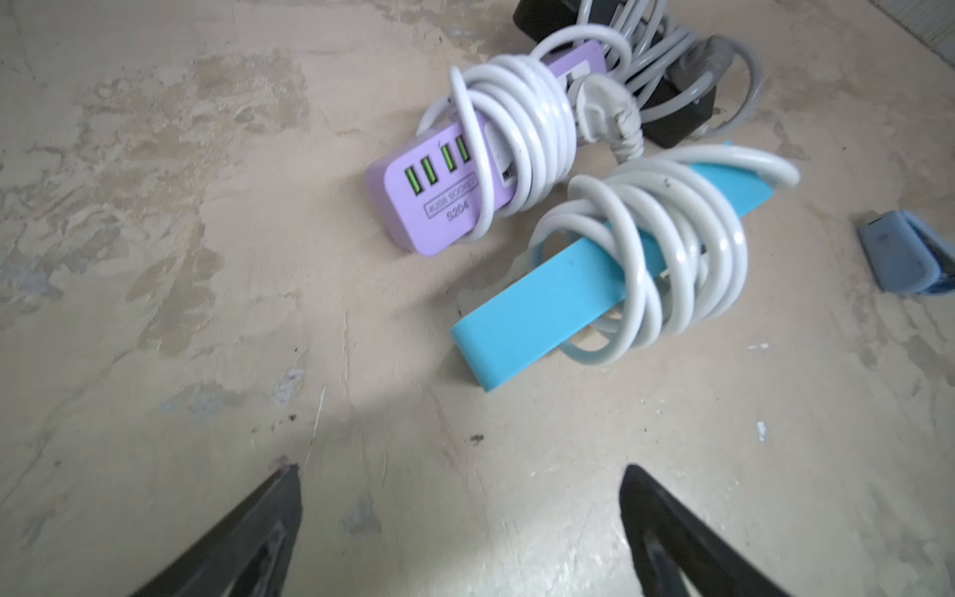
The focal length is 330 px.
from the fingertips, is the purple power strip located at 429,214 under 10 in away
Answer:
Yes.
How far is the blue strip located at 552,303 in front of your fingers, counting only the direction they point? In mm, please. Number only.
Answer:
62
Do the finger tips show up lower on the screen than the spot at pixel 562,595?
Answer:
No.
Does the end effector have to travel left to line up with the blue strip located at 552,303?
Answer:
No.
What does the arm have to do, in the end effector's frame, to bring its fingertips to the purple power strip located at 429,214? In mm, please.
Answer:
16 to the left; 45 up; 99 forward
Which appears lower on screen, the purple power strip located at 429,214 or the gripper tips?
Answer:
The gripper tips.
